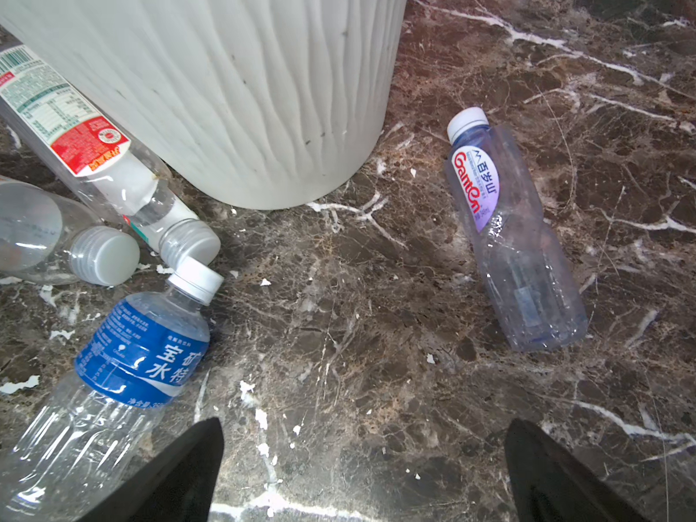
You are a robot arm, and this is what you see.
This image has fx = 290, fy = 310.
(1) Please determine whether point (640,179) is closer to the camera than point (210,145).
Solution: no
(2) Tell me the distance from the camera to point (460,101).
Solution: ~29.3 centimeters
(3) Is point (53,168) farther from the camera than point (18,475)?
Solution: yes
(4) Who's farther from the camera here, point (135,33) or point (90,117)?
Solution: point (90,117)
